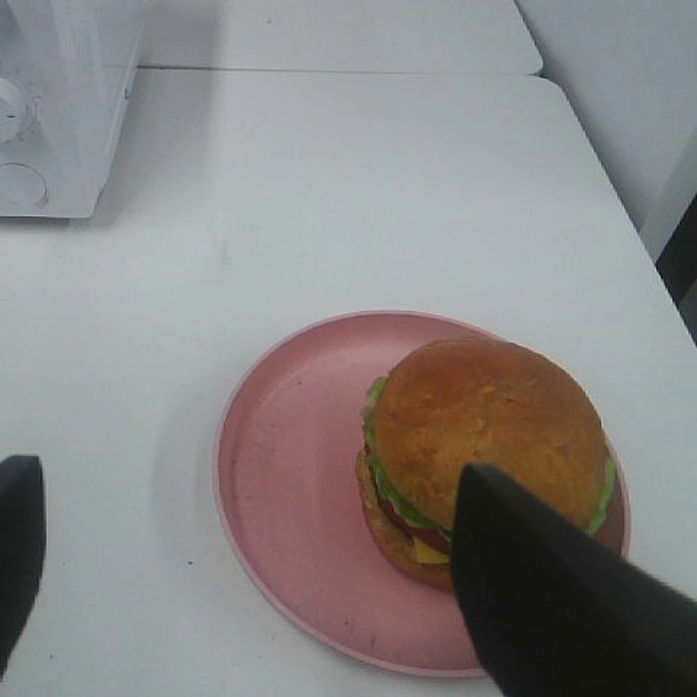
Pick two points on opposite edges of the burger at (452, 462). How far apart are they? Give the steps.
Actual span ≈ 10.9 cm
Edge pixels: (361, 495), (595, 412)
Span in pixels = √((595 − 361)² + (495 − 412)²) = 248 px
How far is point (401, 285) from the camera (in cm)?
50.0
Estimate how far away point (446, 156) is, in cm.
60.3
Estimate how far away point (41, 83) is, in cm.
44.4
